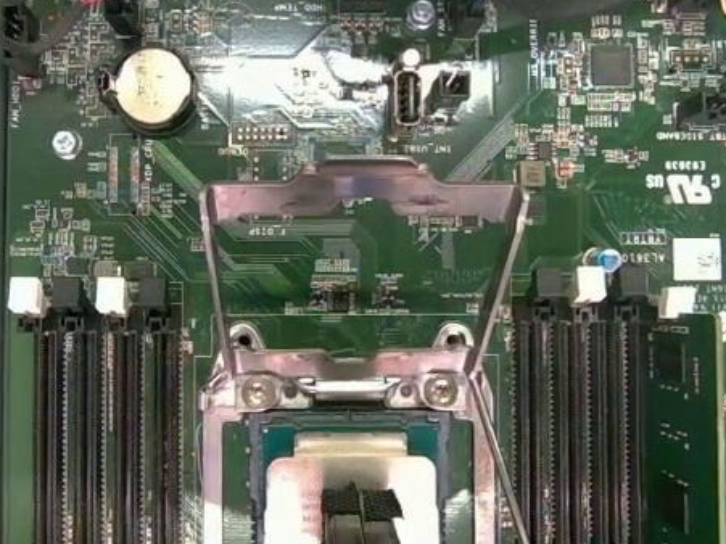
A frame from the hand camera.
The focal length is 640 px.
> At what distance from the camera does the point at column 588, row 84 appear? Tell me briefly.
The depth of the point at column 588, row 84 is 0.177m.
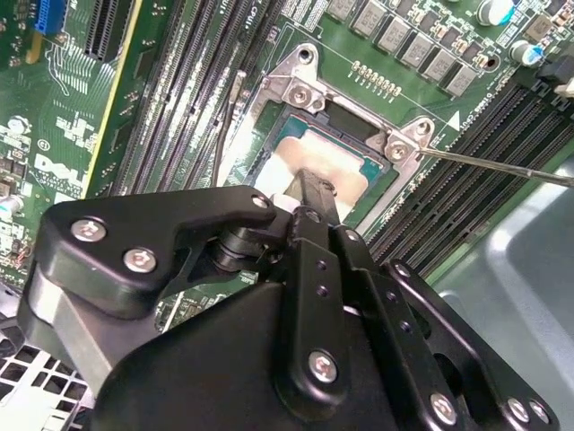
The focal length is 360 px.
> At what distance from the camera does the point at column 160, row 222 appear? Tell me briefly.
The depth of the point at column 160, row 222 is 0.081m.
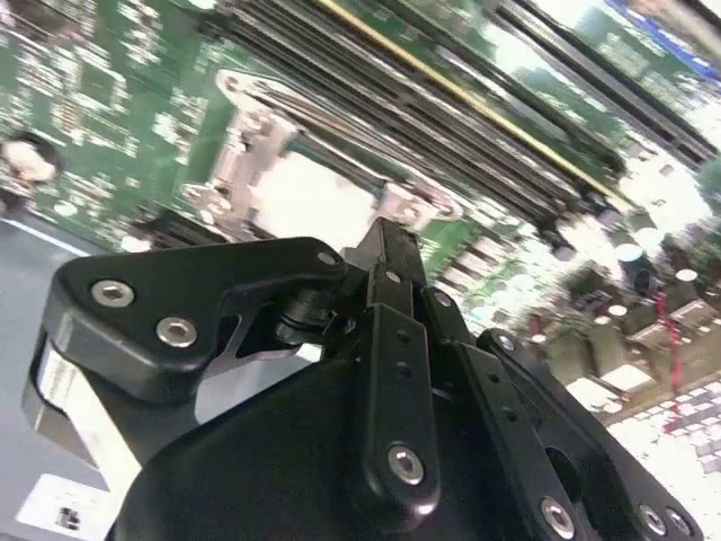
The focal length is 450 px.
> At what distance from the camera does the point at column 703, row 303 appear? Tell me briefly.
The depth of the point at column 703, row 303 is 0.177m.
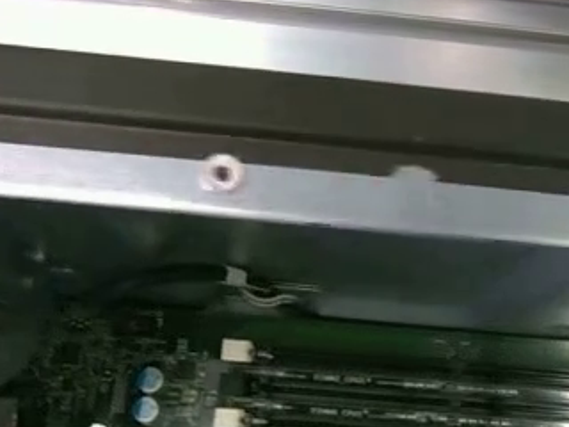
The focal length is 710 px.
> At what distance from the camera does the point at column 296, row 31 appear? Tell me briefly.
The depth of the point at column 296, row 31 is 0.287m.
